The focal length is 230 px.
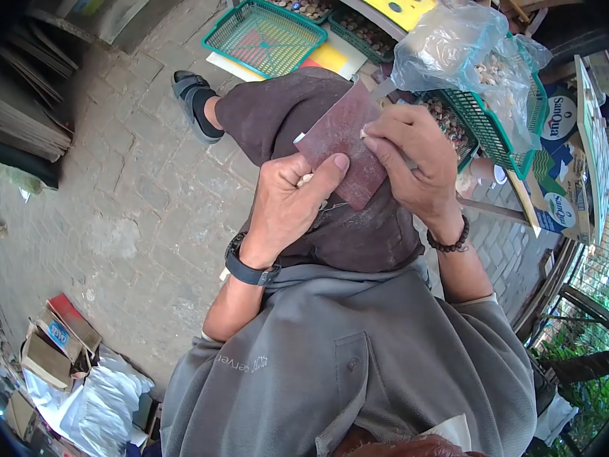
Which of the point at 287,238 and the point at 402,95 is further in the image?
the point at 402,95

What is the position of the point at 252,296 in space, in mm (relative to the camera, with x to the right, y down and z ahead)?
(-65, 85, 280)

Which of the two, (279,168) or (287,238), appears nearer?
(279,168)

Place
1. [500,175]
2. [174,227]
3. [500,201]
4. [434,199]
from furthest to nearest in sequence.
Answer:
[500,201] > [174,227] > [500,175] > [434,199]

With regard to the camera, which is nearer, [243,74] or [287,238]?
[287,238]

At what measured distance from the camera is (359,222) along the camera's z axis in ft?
0.911

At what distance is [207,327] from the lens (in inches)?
11.93

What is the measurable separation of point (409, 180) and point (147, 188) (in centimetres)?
96.0

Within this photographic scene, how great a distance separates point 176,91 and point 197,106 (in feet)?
0.340

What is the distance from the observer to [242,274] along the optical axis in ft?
0.823

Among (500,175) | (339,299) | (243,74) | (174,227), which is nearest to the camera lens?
(339,299)

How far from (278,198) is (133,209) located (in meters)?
0.928

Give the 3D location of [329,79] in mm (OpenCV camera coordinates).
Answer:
(26, -156, 209)

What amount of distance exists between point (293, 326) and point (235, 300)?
0.078 metres

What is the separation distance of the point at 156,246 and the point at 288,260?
0.783 meters

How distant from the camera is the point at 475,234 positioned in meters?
1.052

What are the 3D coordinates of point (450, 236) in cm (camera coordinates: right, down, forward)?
(17.0, 0.9, 23.5)

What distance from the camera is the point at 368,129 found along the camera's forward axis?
0.192m

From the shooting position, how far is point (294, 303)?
0.284 m

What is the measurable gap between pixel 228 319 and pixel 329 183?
214 millimetres

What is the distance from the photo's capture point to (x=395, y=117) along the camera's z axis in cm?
18.2

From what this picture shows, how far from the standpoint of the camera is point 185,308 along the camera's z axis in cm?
94.1

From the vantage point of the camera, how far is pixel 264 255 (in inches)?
9.39
